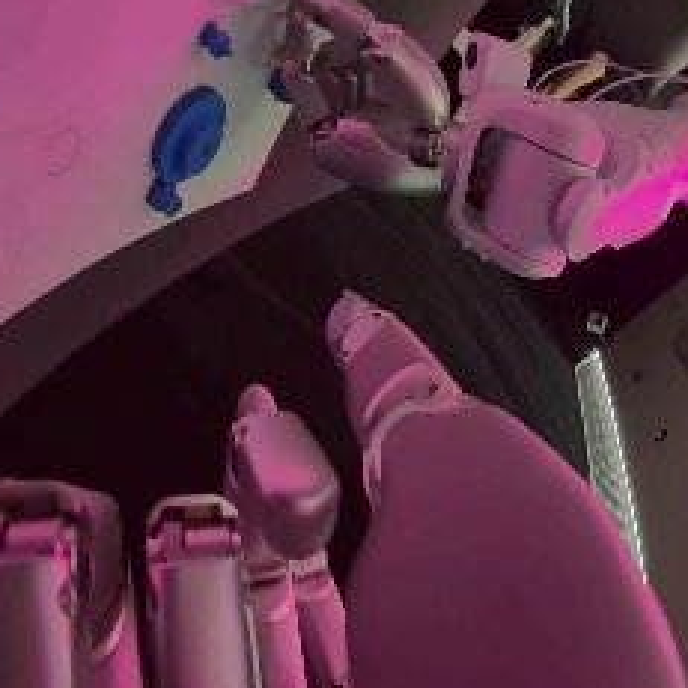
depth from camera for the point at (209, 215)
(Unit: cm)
In this image, the depth of the point at (209, 215) is roughly 42.0 cm.

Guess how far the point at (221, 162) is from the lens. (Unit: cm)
From the lens, the point at (221, 162) is about 34.5 cm away.

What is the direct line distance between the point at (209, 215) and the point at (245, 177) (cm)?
The point at (245, 177) lies at a distance from the point at (209, 215) of about 5.0 cm.

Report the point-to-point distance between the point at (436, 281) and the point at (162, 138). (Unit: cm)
The actual distance between the point at (436, 281) and the point at (162, 138) is close to 147.2 cm.

